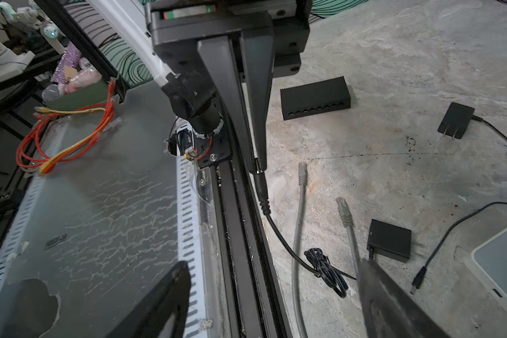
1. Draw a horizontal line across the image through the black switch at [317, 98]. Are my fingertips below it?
yes
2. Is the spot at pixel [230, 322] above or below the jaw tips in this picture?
below
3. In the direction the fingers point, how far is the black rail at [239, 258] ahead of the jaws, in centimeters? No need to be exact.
17 centimeters
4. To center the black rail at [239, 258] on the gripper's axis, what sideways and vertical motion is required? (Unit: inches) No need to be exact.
2 inches to the left and 8 inches down
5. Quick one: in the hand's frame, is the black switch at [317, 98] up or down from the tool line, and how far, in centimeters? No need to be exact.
5 centimeters down
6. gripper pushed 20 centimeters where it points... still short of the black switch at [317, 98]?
yes
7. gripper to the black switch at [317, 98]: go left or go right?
right
